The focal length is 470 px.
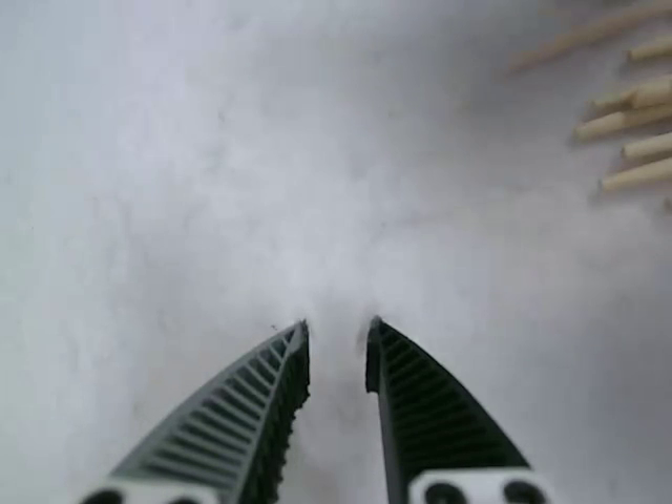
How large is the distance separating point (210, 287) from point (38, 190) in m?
0.100

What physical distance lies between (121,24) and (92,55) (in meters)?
0.018

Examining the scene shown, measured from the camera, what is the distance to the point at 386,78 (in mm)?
157

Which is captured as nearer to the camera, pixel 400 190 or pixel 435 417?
pixel 435 417

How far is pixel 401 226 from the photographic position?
0.485ft

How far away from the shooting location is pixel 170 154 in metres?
0.183

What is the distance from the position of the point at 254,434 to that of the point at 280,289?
72mm

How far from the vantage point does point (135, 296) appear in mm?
179

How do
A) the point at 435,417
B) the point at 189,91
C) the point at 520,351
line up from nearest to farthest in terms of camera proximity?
1. the point at 435,417
2. the point at 520,351
3. the point at 189,91

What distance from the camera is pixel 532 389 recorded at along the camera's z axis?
129 millimetres

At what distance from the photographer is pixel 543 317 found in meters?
0.131

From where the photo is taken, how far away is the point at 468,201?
0.466ft

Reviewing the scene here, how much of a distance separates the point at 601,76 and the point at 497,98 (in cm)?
2.8

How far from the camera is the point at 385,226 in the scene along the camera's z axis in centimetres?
15.0

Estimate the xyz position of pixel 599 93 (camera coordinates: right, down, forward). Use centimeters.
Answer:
(7.4, -4.5, 13.4)

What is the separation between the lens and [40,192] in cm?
20.5

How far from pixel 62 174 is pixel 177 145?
2.32 inches

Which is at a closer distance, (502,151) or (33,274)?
(502,151)

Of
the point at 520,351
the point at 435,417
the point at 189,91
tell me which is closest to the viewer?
the point at 435,417

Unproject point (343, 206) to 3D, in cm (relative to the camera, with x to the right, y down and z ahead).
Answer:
(0.3, -1.6, 15.5)

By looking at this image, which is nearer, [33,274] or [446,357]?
[446,357]

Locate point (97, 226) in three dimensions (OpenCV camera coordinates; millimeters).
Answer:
(-96, -11, 191)
